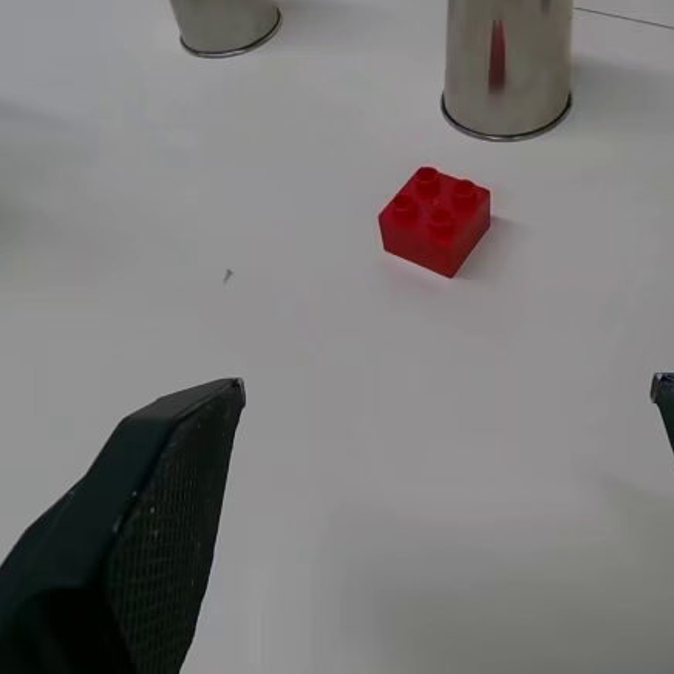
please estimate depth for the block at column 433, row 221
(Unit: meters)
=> Somewhere near 0.218 meters.
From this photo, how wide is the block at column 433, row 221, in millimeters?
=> Probably around 37 millimeters.
